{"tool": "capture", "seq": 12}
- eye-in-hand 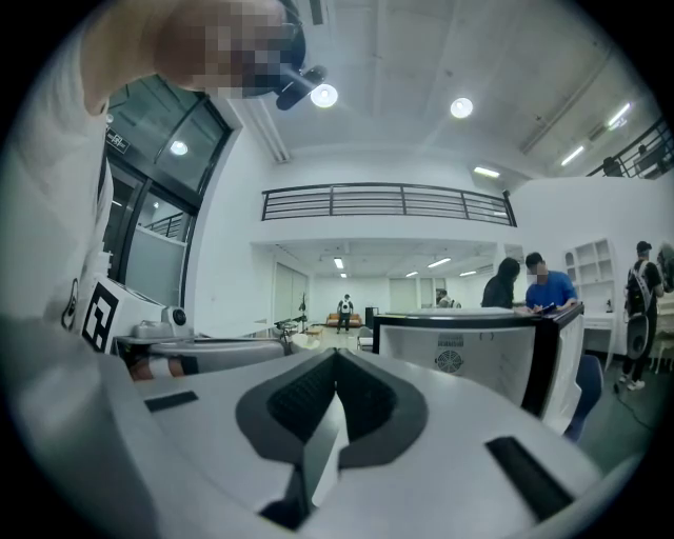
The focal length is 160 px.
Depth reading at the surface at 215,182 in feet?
6.7

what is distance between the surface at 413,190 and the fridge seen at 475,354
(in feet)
12.2

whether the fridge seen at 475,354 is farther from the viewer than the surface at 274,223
No

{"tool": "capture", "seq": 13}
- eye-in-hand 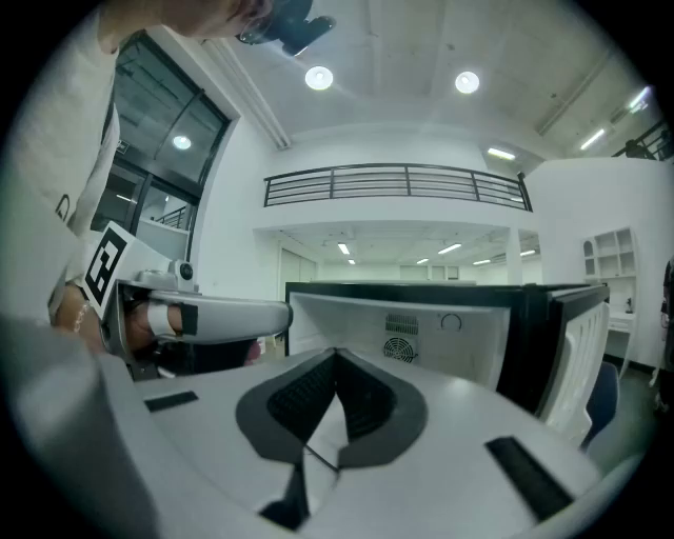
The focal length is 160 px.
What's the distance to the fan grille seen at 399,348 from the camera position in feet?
1.2

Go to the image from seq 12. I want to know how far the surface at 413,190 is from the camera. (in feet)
10.5

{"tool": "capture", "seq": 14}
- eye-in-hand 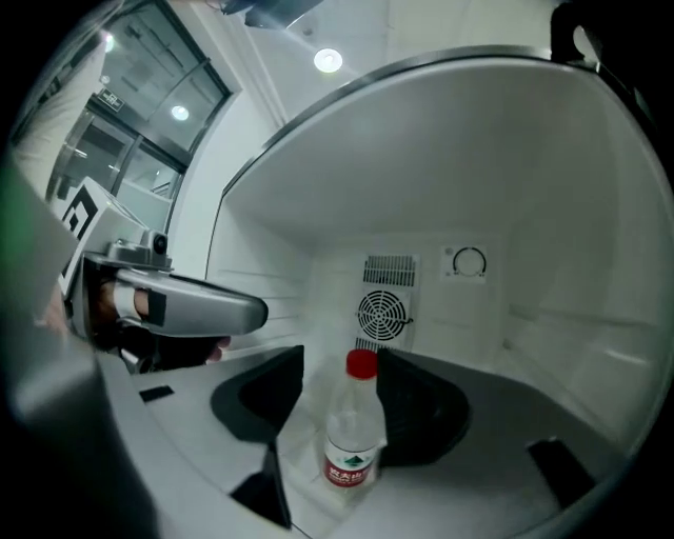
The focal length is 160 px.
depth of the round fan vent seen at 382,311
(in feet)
0.8

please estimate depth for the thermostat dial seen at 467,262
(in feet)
0.6

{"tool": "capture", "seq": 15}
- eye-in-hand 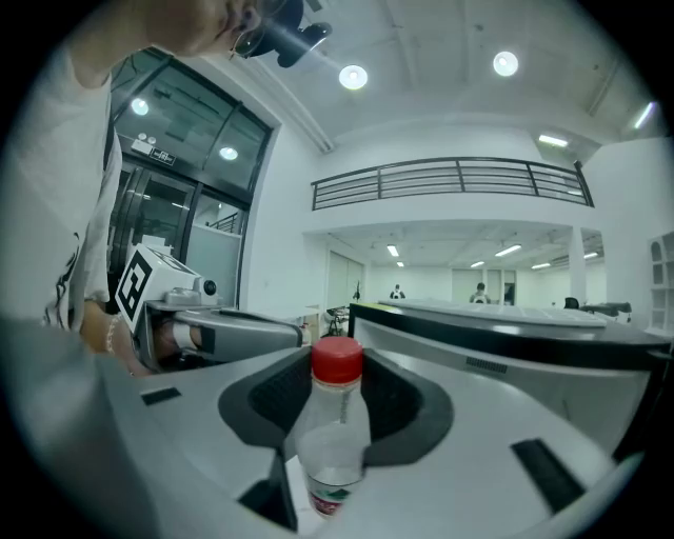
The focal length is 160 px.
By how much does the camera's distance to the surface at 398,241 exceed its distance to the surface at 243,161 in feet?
5.5

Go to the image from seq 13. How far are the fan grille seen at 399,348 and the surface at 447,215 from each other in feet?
10.0

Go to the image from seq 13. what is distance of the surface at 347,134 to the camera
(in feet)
10.6

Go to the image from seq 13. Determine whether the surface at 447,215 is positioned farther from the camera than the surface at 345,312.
Yes

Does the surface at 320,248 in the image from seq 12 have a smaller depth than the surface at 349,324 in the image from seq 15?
No

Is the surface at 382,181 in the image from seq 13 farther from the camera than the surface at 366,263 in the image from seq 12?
No

